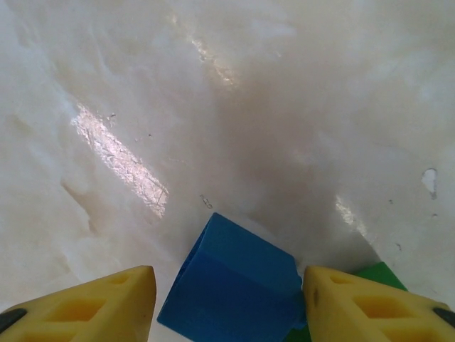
Hey, is the hand aimed at the green brick @ (384, 275) to within about 4.6 cm? Write 1 for yes and 0 for no.

0

distance gripper fingertips→the blue brick @ (234, 289), in cm?

1.0 cm

What is the depth value of the green brick @ (384, 275), in cm?

10.3 cm

